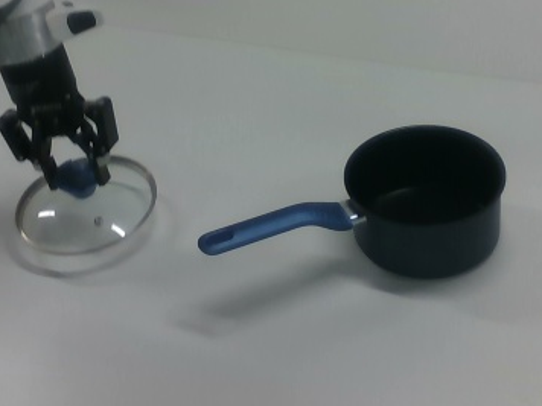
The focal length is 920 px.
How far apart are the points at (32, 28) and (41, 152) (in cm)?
16.6
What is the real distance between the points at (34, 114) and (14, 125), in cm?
3.8
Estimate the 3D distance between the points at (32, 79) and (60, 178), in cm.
15.7
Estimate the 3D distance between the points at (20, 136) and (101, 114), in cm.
12.1
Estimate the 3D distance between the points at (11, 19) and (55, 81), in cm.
8.6
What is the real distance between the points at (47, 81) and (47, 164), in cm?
12.7
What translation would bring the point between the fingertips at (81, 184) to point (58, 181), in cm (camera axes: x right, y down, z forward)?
-2.9, -0.3, 1.0
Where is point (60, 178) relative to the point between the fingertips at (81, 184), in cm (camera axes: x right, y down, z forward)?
-2.8, -0.6, 1.3
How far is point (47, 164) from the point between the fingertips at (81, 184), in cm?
4.5
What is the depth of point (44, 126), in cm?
104.7
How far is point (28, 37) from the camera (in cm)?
97.2
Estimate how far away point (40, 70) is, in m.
0.993
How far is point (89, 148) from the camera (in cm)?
104.2
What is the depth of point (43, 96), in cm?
100.2
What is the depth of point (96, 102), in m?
1.026
